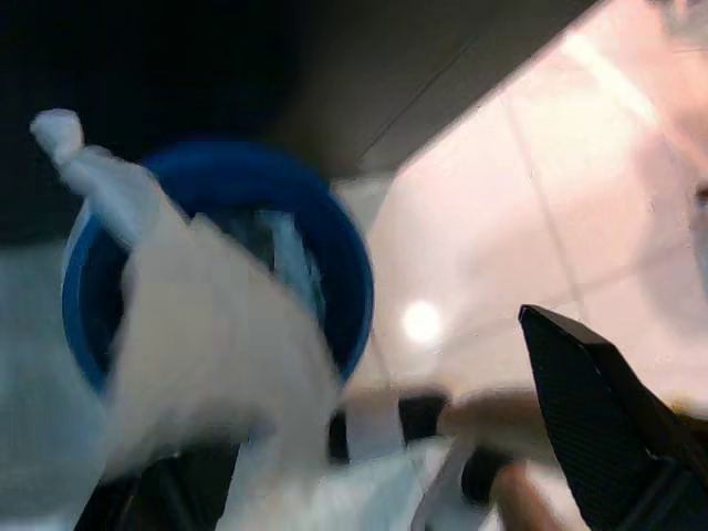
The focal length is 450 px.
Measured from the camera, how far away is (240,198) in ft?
1.882

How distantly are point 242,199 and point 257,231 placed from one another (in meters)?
0.053

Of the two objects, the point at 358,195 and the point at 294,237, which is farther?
the point at 358,195

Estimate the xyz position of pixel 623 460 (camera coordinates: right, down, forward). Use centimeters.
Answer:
(4.4, 3.3, 7.2)

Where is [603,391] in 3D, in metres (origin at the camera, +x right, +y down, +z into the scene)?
(0.044, 0.023, 0.078)

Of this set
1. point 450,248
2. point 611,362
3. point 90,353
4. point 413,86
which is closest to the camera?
point 611,362

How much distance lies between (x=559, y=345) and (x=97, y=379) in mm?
391

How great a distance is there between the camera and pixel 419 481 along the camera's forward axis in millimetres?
708

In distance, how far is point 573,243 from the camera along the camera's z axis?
1013mm

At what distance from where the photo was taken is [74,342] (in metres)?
0.372

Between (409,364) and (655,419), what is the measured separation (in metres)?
0.713

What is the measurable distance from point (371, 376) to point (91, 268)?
1.500 feet

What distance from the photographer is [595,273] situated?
1.012 m

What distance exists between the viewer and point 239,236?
0.540 metres

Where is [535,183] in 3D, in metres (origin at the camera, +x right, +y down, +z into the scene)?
(0.412, -0.170, 1.012)

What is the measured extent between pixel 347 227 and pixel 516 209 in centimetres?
55.6

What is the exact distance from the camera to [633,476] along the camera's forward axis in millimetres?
70

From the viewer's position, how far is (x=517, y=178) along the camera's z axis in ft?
3.248

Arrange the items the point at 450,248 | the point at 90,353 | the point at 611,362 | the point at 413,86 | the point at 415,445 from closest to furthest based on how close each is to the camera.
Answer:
1. the point at 611,362
2. the point at 90,353
3. the point at 413,86
4. the point at 415,445
5. the point at 450,248

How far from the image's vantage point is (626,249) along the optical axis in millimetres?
1086

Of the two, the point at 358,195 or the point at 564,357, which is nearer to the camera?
the point at 564,357

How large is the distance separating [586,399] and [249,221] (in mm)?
498

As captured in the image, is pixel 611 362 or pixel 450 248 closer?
pixel 611 362
